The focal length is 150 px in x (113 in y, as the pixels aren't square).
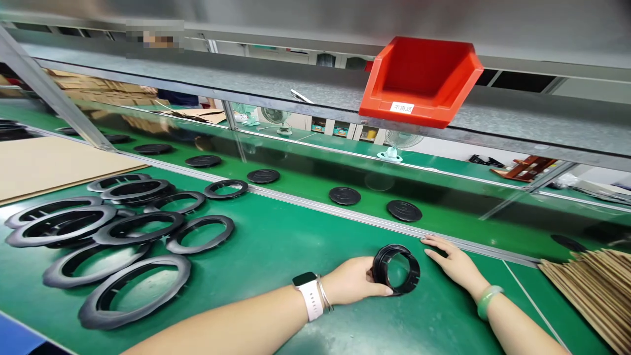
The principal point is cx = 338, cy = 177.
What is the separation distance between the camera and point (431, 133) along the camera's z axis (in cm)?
29.6

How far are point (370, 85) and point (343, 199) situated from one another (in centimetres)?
42.2

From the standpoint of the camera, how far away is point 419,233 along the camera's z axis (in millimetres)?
467

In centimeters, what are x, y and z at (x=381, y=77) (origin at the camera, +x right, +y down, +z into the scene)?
(9.6, -29.4, 34.1)

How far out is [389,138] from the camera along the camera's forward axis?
94.0 cm

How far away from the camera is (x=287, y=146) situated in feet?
4.373

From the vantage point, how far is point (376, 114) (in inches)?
10.79

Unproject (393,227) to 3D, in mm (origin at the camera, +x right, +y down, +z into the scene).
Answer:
(168, 200, 467)

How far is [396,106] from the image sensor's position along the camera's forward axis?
0.869 ft

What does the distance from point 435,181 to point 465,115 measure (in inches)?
28.81

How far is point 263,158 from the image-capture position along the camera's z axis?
135.6cm

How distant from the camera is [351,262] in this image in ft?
0.993

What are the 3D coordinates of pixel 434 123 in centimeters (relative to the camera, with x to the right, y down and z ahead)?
(16.5, -12.3, 26.2)

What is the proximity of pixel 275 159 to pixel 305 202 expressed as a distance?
0.932 meters

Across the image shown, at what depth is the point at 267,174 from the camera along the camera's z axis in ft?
2.015
